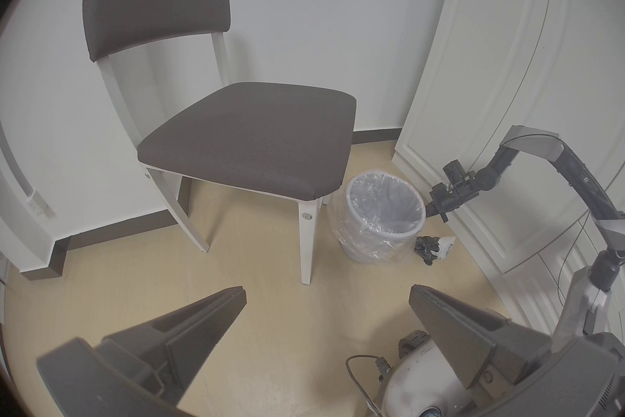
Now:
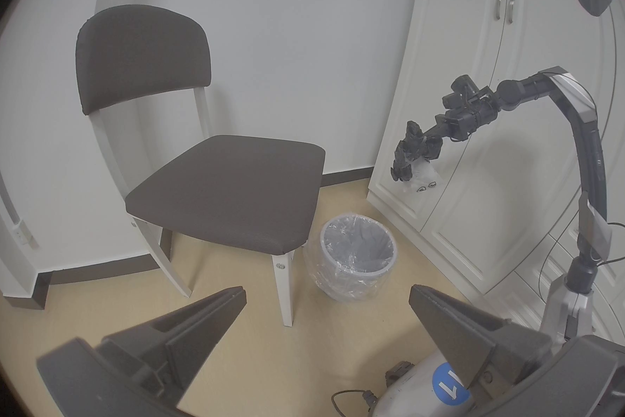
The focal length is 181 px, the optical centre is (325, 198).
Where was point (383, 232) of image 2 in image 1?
[412, 194]
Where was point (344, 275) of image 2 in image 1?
[369, 234]
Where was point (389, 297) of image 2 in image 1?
[409, 263]
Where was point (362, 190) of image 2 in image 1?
[388, 151]
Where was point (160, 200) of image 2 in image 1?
[174, 144]
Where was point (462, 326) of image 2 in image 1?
on the gripper
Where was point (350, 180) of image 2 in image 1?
[376, 140]
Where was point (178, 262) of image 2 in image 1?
[197, 218]
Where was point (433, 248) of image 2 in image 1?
[458, 218]
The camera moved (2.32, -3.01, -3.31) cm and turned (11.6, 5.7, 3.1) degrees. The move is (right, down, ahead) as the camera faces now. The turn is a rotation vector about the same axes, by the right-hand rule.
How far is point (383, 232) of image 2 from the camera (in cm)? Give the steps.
In image 1: (412, 194)
Lens distortion: small
With the camera's turn undone = (412, 194) rotated by (-11.6, -5.7, -3.1) degrees = (392, 226)
Shift in x = 392 - 383 = 9 px, too small to triangulate
Estimated depth: about 56.5 cm
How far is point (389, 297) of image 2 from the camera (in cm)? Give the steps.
In image 1: (409, 263)
Lens distortion: too large to triangulate
Estimated depth: about 61.5 cm
